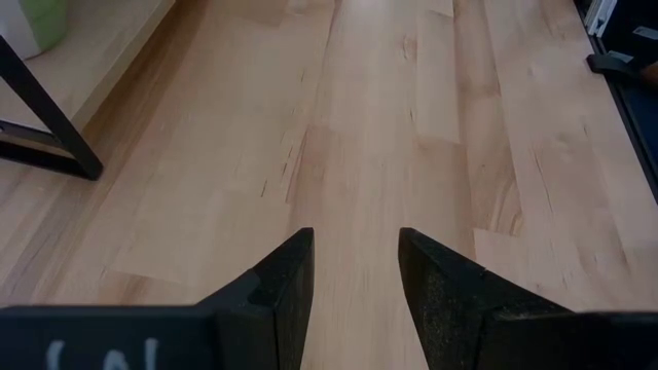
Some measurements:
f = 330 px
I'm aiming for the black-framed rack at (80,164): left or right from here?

Should be left.

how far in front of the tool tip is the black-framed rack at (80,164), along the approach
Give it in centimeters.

The black-framed rack at (80,164) is 8.8 centimeters ahead.

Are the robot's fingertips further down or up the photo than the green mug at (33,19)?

The robot's fingertips are further down in the photo.

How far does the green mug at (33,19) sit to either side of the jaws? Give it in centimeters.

Something like 16.8 centimeters to the left.

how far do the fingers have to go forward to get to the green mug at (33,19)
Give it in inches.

Around 3.9 inches to go.

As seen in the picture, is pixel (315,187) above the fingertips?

Yes.

